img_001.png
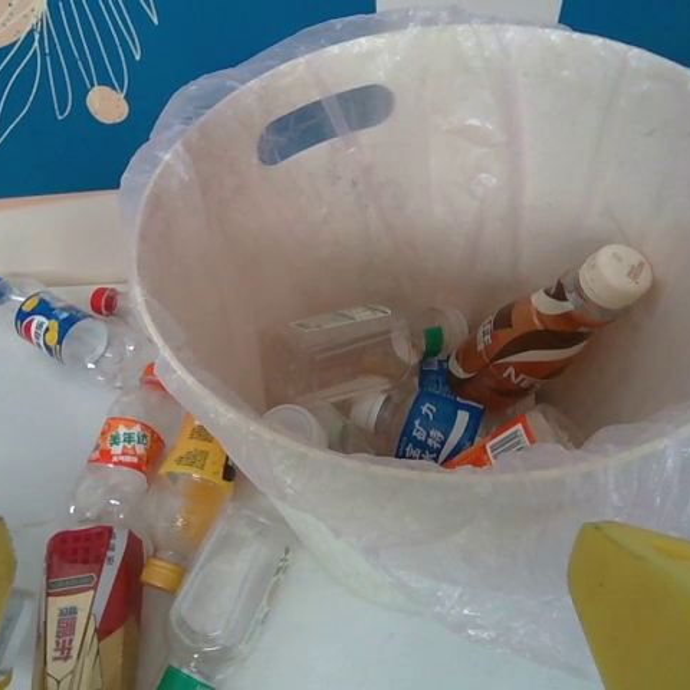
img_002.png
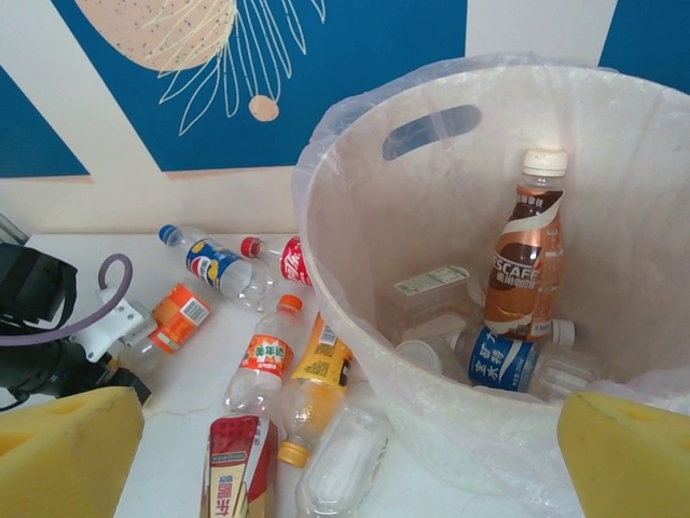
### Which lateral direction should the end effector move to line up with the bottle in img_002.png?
Right.

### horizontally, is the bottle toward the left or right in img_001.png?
Right.

